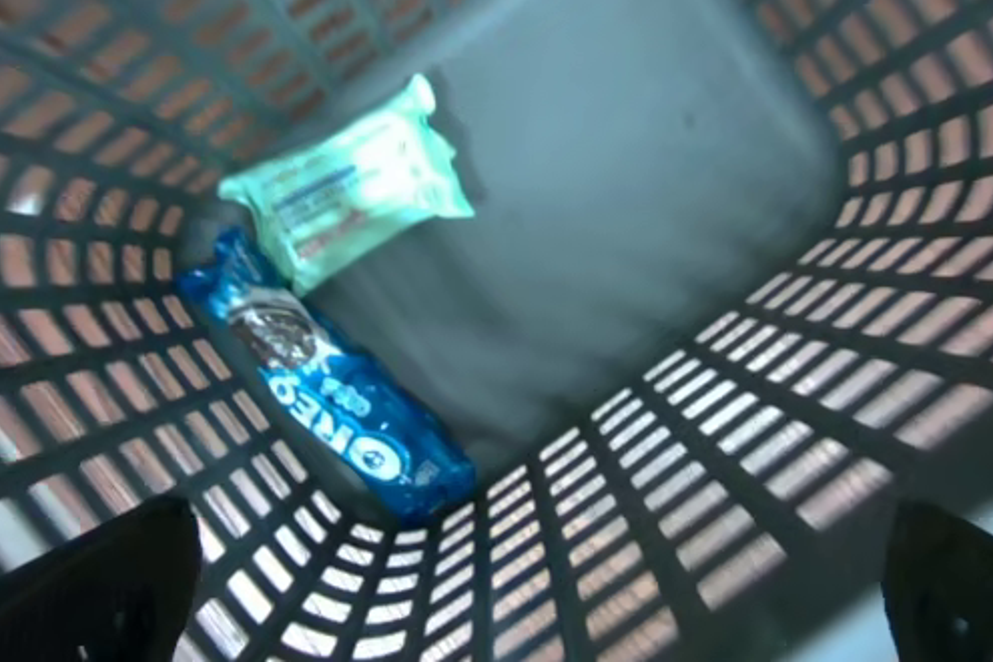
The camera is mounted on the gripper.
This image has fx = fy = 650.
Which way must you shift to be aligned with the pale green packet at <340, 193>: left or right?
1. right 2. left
2. left
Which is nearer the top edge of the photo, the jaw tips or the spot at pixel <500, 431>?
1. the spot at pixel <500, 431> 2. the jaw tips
1. the spot at pixel <500, 431>
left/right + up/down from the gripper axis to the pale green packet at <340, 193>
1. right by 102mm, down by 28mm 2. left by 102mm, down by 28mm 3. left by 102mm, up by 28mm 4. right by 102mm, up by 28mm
2. left by 102mm, down by 28mm
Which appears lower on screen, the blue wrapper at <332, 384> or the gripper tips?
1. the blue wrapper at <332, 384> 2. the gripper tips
2. the gripper tips
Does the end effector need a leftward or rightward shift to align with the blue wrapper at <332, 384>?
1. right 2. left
2. left
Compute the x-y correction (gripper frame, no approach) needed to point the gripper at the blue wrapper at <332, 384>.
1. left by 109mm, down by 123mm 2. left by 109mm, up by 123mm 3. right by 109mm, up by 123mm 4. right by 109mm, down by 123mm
1. left by 109mm, down by 123mm
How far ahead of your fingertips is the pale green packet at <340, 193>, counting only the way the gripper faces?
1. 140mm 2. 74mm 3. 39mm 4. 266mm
4. 266mm
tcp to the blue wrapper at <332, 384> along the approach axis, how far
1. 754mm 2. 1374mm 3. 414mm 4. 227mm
4. 227mm
